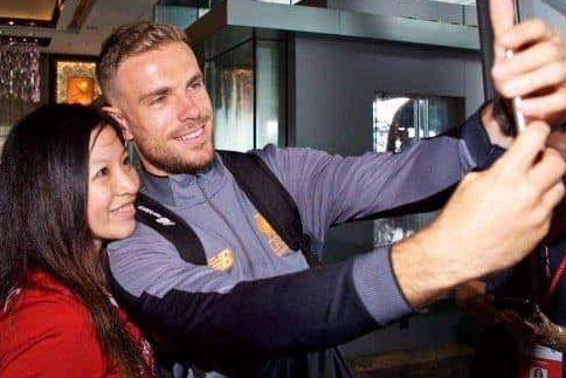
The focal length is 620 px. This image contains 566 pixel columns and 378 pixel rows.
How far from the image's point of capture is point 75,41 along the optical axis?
14556mm

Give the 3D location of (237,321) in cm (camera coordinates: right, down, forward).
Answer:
(-7, 20, 93)

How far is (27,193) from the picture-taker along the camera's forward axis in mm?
1588

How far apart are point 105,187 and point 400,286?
3.43ft

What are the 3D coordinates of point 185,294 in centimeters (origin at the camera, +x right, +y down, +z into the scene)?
(-17, 18, 104)

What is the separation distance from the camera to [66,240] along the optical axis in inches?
62.7

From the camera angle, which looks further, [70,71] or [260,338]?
[70,71]

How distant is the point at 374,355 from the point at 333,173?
434 cm

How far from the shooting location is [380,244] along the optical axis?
5.82 meters

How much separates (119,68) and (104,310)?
0.66 metres

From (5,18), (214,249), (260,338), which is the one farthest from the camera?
(5,18)

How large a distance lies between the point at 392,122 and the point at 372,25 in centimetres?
91

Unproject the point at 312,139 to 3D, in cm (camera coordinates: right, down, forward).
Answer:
(26, -42, 540)

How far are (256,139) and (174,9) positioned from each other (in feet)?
16.6

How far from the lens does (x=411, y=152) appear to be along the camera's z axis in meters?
1.38

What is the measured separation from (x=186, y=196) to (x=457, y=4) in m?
5.48

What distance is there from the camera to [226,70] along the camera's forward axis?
632cm

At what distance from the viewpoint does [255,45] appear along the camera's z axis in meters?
5.49

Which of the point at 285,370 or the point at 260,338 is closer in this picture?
the point at 260,338

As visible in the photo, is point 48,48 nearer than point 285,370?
No

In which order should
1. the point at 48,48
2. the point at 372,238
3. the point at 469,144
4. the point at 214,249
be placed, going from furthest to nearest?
the point at 48,48 > the point at 372,238 > the point at 214,249 > the point at 469,144

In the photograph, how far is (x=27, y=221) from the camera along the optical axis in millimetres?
1591

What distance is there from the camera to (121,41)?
1.69 meters
